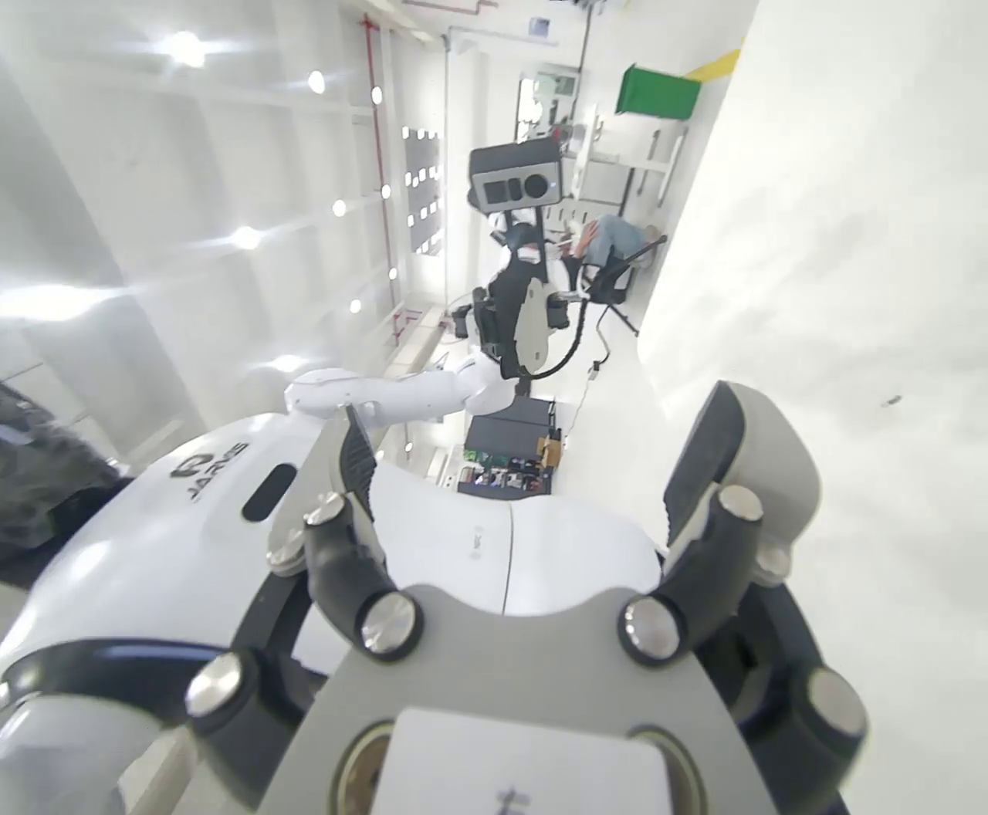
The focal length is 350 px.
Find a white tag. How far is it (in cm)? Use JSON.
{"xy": [448, 762], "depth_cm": 4.5}
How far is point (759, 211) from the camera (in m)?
0.377
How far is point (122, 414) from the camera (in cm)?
336.5
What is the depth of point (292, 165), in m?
4.447
